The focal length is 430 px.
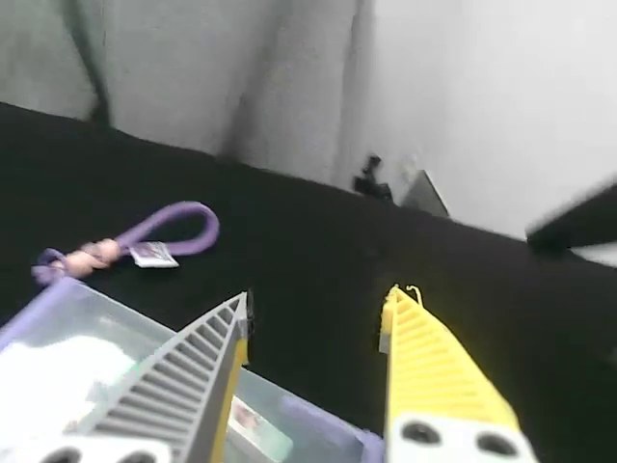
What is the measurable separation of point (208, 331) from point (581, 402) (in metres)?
0.40

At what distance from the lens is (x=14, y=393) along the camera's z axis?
28.9cm

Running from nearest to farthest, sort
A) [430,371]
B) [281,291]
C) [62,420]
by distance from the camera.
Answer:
[430,371]
[62,420]
[281,291]

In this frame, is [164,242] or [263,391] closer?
[263,391]

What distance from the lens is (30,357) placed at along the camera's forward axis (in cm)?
31.4

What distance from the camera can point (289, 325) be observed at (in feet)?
1.29

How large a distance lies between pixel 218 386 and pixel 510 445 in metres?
0.06

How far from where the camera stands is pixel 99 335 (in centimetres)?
34.3

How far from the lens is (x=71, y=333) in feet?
1.11

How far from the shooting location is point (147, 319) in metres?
0.35

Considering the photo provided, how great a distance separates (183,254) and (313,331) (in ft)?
0.52

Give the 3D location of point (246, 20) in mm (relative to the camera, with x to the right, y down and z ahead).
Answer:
(-75, -255, 534)

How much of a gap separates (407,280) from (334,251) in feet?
0.29

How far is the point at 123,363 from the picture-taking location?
326 mm

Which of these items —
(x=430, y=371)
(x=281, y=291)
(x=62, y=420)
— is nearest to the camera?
(x=430, y=371)

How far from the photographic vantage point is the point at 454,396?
0.09m

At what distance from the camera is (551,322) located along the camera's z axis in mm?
473

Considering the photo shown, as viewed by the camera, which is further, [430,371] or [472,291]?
[472,291]

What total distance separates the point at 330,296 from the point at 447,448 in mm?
367

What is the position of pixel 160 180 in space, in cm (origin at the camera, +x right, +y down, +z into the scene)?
(-18.9, -6.3, 56.0)

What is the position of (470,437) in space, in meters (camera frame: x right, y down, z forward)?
(0.028, 0.035, 0.074)

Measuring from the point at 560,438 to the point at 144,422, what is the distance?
37.1 cm

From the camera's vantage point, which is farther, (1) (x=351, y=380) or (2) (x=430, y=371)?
(1) (x=351, y=380)
